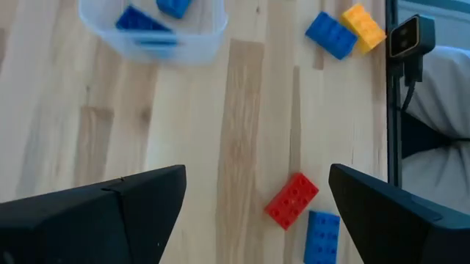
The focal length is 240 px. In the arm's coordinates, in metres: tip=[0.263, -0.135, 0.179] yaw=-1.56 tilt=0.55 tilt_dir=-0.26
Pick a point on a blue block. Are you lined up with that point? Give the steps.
Blue block: at (322, 236)
Spot straight below the gripper: (220, 176)
Gap right in the picture ≈ 0.122 m
Gap up in the picture ≈ -0.072 m
Picture right, in the arm's axes = (cos(yaw), sin(yaw)) = (cos(-1.56), sin(-1.56)) = (0.011, -1.000)
Picture up, in the arm's axes = (-sin(yaw), cos(yaw)) = (1.000, 0.011)
Move = gap right × picture right + gap up × picture up = 0.122 × (0.011, -1.000) + (-0.072) × (1.000, 0.011) = (-0.071, -0.123) m
Target = tip + move = (0.263, -0.135) + (-0.071, -0.123) = (0.192, -0.258) m
Length of the move = √((-0.071)² + (-0.123)²) = 0.142 m
Lined up (within 0.02 m)? 0.142 ≥ 0.02, so no
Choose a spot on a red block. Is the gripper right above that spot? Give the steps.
Red block: at (291, 201)
Spot straight below the gripper: (220, 176)
Gap right in the picture ≈ 0.085 m
Gap up in the picture ≈ -0.030 m
Picture right, in the arm's axes = (cos(yaw), sin(yaw)) = (cos(-1.56), sin(-1.56)) = (0.011, -1.000)
Picture up, in the arm's axes = (-sin(yaw), cos(yaw)) = (1.000, 0.011)
Move = gap right × picture right + gap up × picture up = 0.085 × (0.011, -1.000) + (-0.030) × (1.000, 0.011) = (-0.029, -0.085) m
Target = tip + move = (0.263, -0.135) + (-0.029, -0.085) = (0.234, -0.220) m
Length of the move = √((-0.029)² + (-0.085)²) = 0.090 m
Lined up (within 0.02 m)? 0.090 ≥ 0.02, so no
